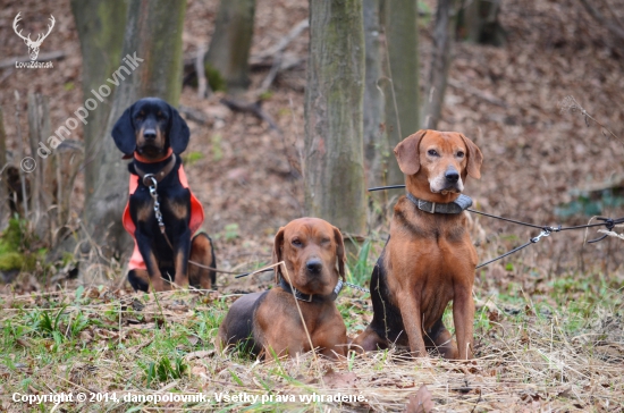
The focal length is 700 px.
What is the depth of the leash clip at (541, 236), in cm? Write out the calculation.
Edge pixels: (530, 241), (549, 231)
True span ~ 17.5 cm
Span in the image = sqrt((549 - 530)**2 + (241 - 231)**2) = 21 px
Depth = focal length * true span / span in the image = 700 * 17.5 / 21 = 583.3 cm
